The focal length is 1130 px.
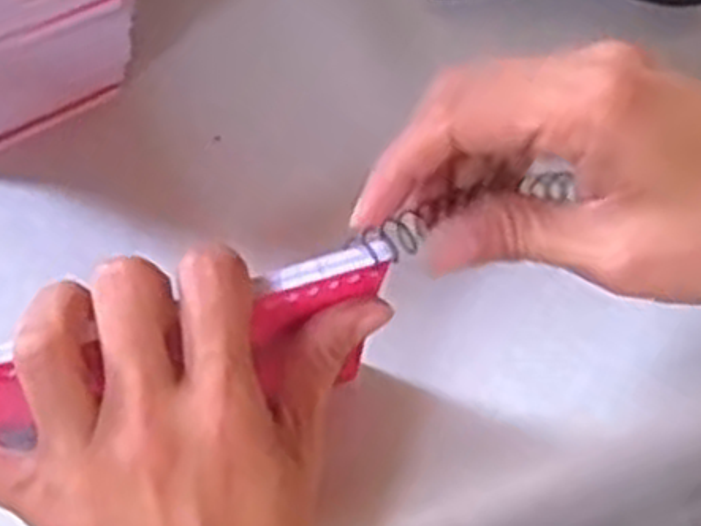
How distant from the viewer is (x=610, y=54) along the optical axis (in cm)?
31.6

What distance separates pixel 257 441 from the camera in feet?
1.006

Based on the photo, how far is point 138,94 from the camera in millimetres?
455

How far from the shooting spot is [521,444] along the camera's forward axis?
393 mm

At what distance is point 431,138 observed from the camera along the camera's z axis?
0.317m

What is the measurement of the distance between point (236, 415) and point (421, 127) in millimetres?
94

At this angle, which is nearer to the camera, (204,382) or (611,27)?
(204,382)

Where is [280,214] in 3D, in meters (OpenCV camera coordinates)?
(-0.027, -0.018, 0.424)

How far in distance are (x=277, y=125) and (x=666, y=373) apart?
171 mm

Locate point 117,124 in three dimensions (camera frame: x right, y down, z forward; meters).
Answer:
(-0.095, -0.056, 0.447)

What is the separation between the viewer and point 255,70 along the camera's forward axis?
46.8 centimetres

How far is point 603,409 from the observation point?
40.1 cm

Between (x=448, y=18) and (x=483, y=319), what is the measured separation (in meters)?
0.141

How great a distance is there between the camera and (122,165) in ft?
1.430

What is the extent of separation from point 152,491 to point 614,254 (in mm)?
139

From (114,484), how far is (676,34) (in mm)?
318

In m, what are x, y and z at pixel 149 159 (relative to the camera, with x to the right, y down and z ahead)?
(-0.080, -0.041, 0.439)

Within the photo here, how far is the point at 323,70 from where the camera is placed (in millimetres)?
471

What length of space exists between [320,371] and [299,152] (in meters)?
0.136
